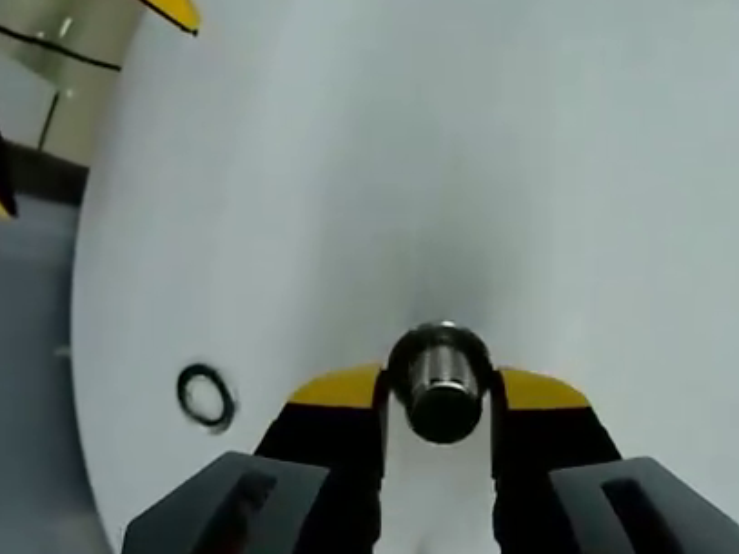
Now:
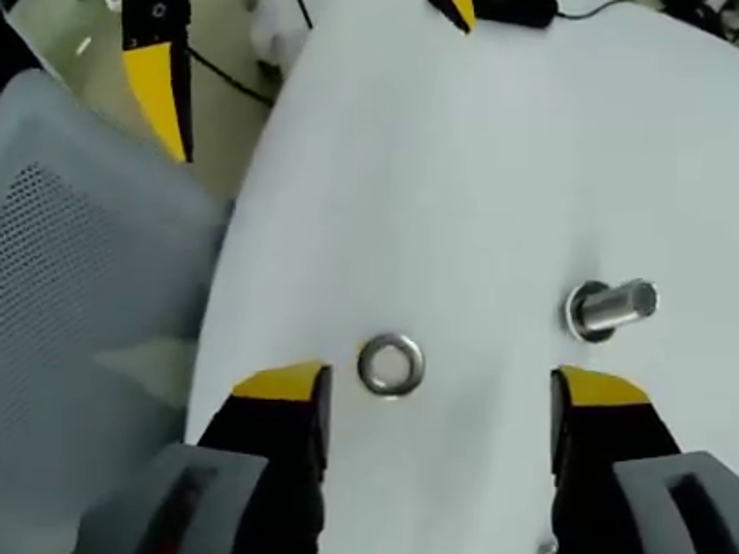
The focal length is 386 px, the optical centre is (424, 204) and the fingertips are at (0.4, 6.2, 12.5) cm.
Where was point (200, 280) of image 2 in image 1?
[65, 290]
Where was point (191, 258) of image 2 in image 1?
[55, 268]
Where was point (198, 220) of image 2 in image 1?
[50, 234]
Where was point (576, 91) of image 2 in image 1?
[459, 4]
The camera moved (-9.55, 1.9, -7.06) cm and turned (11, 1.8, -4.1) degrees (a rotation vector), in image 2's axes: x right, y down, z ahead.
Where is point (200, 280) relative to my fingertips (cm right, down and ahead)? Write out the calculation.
Match in image 1: (65, 290)
Lens distortion: too large to triangulate
Estimated depth ~ 21.5 cm
Right of the camera ~ -14.4 cm
Down from the camera ~ 4.9 cm
From the fingertips = (right, down, depth) - fingertips = (-14.4, 4.9, 21.5) - (0.4, 6.2, 12.5) = (-14.8, -1.3, 9.0) cm
Between the fingers? no
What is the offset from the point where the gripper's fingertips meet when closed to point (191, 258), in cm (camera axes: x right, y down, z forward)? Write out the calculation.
Match in image 1: (55, 268)
Lens distortion: too large to triangulate
Estimated depth ~ 20.9 cm
Right of the camera ~ -14.6 cm
Down from the camera ~ 3.4 cm
From the fingertips = (right, down, depth) - fingertips = (-14.6, 3.4, 20.9) - (0.4, 6.2, 12.5) = (-15.0, -2.8, 8.4) cm
Between the fingers? no
